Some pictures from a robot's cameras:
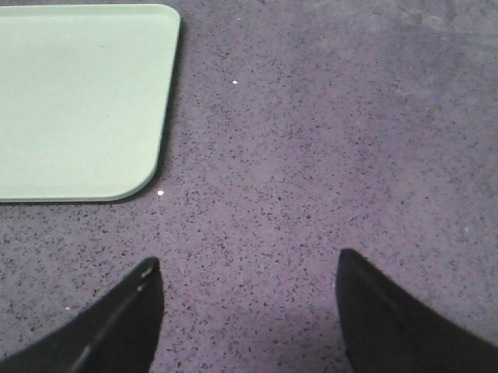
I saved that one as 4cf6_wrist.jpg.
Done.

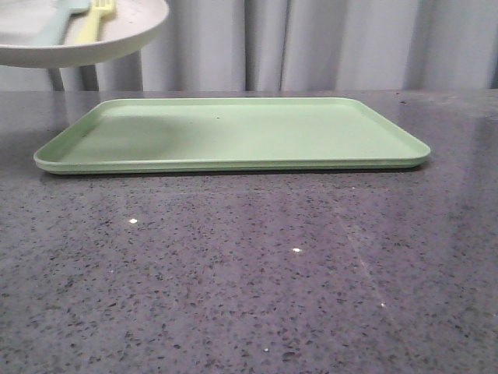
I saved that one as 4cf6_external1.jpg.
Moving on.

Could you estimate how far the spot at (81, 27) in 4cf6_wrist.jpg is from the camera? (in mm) Depth: 437 mm.
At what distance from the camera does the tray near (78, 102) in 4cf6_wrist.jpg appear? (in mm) 364 mm.
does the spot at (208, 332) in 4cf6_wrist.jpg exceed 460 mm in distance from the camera no
